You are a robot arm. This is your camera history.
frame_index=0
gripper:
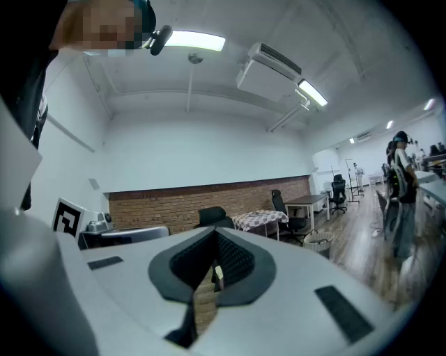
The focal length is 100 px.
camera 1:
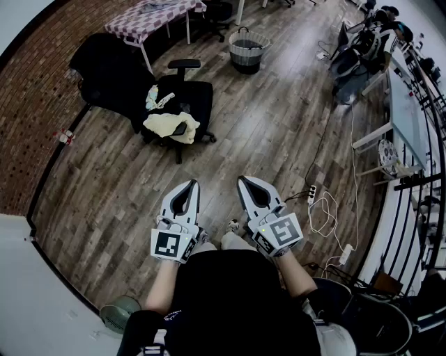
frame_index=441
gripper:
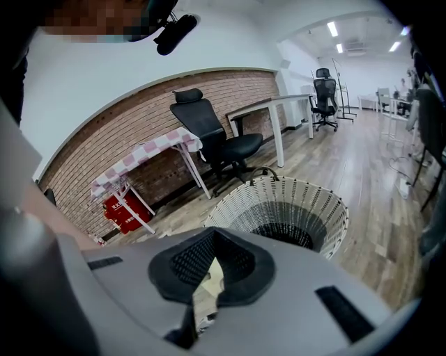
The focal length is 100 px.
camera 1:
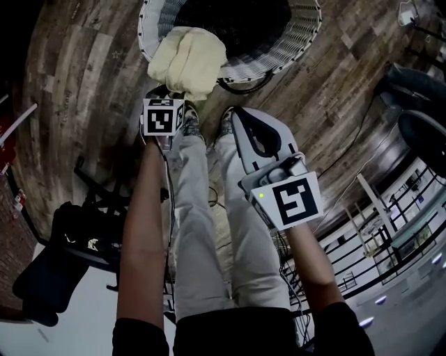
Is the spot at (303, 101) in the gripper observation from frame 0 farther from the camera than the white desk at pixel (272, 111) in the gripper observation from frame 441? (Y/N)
Y
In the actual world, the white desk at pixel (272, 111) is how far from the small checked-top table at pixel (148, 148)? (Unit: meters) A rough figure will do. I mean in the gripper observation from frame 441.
about 1.1 meters
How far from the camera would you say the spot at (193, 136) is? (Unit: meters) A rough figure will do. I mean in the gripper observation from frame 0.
about 1.9 meters
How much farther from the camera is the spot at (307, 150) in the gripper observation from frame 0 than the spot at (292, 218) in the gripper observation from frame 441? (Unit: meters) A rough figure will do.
2.6 meters
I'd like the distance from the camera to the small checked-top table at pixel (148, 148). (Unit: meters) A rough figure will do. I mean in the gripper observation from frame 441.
about 0.6 meters
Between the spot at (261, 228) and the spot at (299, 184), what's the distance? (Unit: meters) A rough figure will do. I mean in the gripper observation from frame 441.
about 0.3 meters
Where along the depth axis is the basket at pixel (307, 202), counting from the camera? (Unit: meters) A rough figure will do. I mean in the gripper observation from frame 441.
about 0.3 meters
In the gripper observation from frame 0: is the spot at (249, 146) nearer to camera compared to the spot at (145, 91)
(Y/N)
N
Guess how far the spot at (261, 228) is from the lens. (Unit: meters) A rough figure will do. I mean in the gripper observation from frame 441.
about 0.5 meters
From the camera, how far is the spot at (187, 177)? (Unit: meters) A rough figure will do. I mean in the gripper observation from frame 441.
about 1.4 meters
